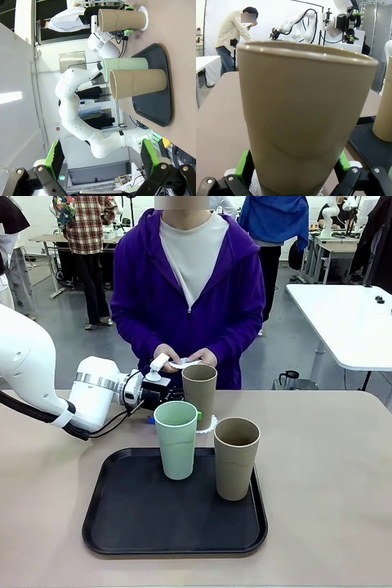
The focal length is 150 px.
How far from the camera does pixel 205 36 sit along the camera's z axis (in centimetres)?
229.9

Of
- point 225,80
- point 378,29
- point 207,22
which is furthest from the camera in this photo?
point 378,29

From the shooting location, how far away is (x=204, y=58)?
0.96 metres

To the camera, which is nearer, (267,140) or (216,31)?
(267,140)

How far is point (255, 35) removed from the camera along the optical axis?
266.8 centimetres

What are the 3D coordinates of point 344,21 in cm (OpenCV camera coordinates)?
(20.1, -30.5, 51.5)

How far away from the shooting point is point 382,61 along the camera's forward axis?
2834 millimetres

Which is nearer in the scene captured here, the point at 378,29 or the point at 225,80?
the point at 225,80

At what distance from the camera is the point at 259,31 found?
2.66 meters

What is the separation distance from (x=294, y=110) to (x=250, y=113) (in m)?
0.02

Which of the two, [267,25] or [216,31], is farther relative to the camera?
[267,25]

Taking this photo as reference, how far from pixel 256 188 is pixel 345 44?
2115 millimetres

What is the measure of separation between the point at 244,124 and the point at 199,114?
112 mm

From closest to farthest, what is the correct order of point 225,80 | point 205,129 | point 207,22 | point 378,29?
1. point 205,129
2. point 225,80
3. point 207,22
4. point 378,29

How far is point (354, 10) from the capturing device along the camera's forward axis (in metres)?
0.44

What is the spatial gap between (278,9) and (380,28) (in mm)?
2279

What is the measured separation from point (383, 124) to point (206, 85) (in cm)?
309.8

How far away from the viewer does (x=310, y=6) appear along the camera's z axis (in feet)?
9.25

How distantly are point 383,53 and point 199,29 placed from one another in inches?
184.48

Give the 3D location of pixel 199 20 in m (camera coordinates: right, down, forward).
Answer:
(-2.581, -2.140, 3.091)

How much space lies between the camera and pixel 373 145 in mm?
232

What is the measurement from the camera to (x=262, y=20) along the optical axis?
101.85 inches

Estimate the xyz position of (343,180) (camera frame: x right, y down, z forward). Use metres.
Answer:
(0.032, 0.054, 0.082)
